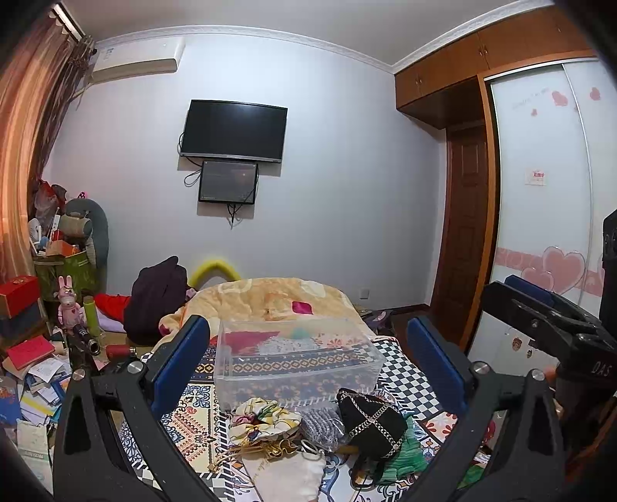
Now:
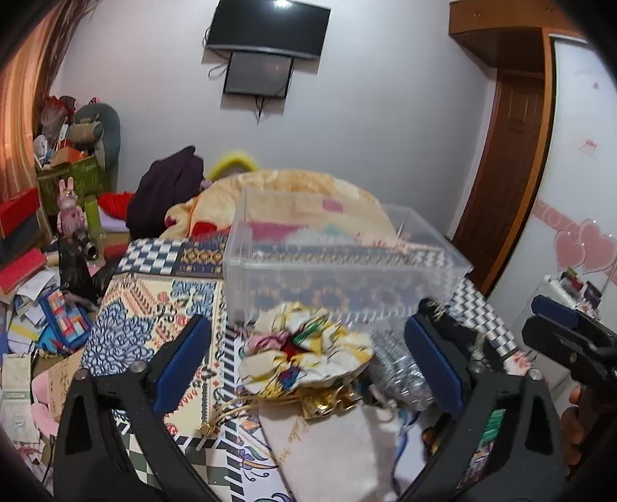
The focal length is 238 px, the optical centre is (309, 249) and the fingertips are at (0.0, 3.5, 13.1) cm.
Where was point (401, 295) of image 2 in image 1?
[341, 384]
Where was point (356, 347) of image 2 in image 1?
[290, 419]
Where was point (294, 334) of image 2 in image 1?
[258, 415]
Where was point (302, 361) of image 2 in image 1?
[260, 427]
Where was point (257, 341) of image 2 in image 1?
[236, 418]
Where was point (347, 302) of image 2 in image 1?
[298, 394]
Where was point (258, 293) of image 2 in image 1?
[238, 392]
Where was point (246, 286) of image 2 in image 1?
[229, 389]
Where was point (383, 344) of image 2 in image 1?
[312, 418]
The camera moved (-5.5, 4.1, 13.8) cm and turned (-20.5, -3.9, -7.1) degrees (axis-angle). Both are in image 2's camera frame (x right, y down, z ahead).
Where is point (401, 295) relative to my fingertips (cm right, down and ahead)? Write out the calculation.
Same point in image 1: (341, 384)
Lens distortion: too large to triangulate
Estimated depth ≈ 22.4 cm
Right of the camera ≈ 9.3 cm
Down from the camera ≈ 4.7 cm
From the fingertips = (right, down, depth) - fingertips = (9.3, 4.7, 22.4) - (0.0, 3.5, 13.1) = (9.3, 1.2, 9.3) cm
Would the fingertips close on that exact spot? no
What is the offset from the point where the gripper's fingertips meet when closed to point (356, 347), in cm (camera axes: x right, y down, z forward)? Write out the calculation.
Same point in image 1: (290, 419)
Lens distortion: too large to triangulate
Estimated depth ≈ 14.3 cm
Right of the camera ≈ 3.1 cm
Down from the camera ≈ 6.4 cm
From the fingertips = (right, down, depth) - fingertips = (3.1, 6.4, 14.3) - (0.0, 3.5, 13.1) = (3.1, 2.9, 1.2) cm
Would the fingertips close on that exact spot? no
